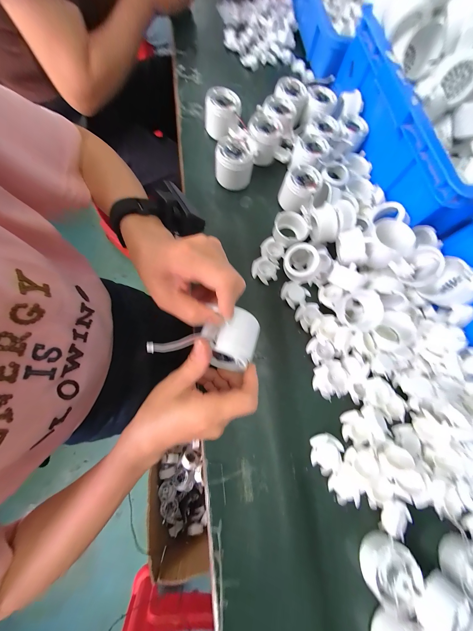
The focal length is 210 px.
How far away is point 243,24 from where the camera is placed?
0.482 metres

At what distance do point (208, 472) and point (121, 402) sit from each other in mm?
224

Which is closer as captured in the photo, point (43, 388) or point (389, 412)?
point (43, 388)

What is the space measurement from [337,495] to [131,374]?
14.54 inches

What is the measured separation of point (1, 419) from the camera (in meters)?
0.178

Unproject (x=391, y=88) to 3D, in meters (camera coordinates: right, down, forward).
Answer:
(0.239, -0.349, 0.328)

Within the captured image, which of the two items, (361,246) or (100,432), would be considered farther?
(100,432)

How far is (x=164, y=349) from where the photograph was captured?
169 millimetres

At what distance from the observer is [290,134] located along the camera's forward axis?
1.182ft

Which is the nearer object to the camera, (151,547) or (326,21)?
(326,21)

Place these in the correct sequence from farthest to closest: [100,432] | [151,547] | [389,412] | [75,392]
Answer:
[151,547]
[100,432]
[389,412]
[75,392]

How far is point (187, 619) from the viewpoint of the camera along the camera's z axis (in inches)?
24.21

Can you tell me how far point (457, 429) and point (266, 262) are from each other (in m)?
0.320

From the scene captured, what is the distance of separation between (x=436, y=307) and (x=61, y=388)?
1.667 ft

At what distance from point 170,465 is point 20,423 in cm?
64.8

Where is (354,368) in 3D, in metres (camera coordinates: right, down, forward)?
(0.159, 0.072, 0.288)

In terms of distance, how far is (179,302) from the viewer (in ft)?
0.601

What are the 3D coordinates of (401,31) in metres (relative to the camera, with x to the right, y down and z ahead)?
(0.264, -0.454, 0.341)

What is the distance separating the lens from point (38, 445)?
218 mm

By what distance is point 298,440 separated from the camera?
0.278 m

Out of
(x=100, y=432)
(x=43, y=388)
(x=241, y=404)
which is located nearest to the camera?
(x=241, y=404)

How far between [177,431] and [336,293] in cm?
28.3

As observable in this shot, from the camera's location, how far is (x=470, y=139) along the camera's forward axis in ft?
1.129
